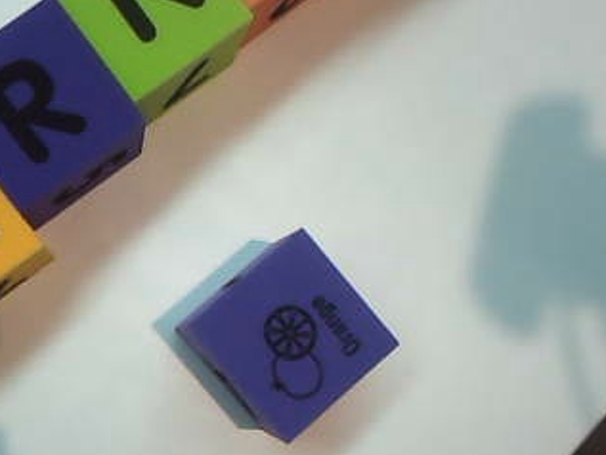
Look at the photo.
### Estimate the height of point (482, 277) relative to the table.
Its height is 0.0 cm.

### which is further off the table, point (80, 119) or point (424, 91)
Point (80, 119) is higher.

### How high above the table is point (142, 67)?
It's 5.1 cm up.

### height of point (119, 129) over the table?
Its height is 5.1 cm.

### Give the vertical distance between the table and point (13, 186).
Its height is 5.1 cm.

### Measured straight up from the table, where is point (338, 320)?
It's 5.1 cm up.

